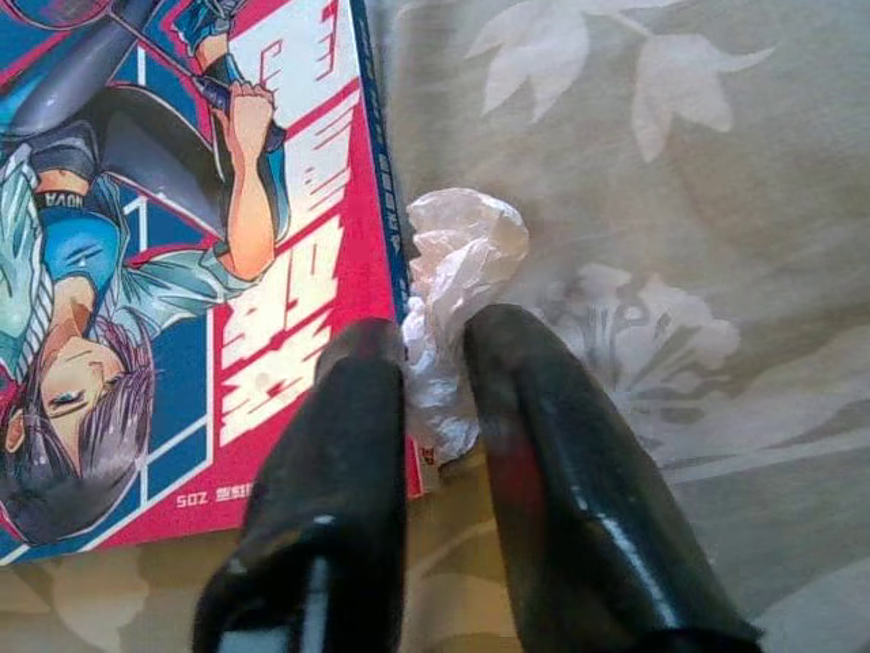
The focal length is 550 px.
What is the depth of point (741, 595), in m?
0.107
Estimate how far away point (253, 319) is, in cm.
14.0
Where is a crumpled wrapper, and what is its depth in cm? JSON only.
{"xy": [456, 291], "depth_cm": 12.4}
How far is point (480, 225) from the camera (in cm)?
13.0
